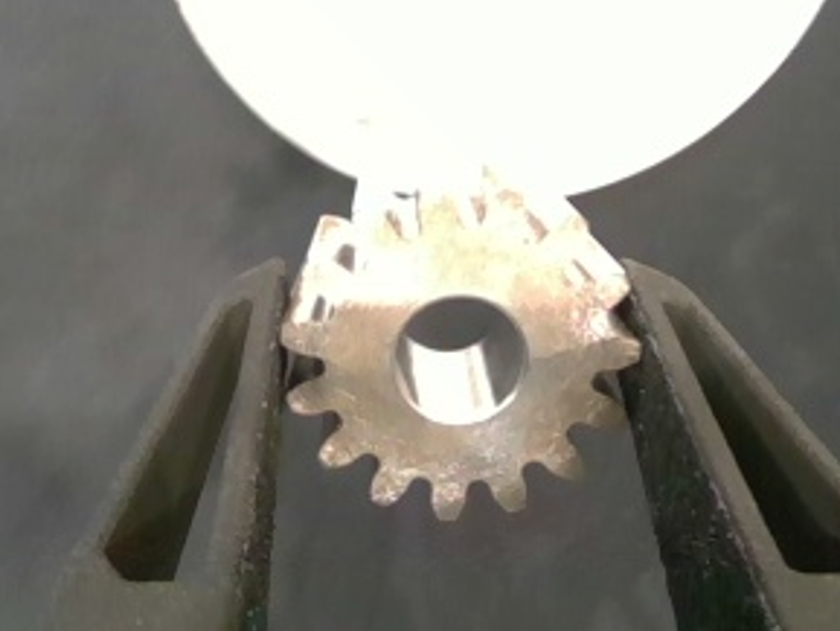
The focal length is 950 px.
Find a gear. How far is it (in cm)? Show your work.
Position in the image: (460, 289)
Edges: (311, 378), (617, 323)
Apparent size = √((617 − 311)² + (378 − 323)²) = 311 px
True size ≈ 3.6 cm
Distance from the camera = focal length × true size ÷ apparent size = 950 × 3.6 ÷ 311 = 11.0 cm
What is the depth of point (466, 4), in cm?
19.4
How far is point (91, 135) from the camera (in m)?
0.208
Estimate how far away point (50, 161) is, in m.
0.210
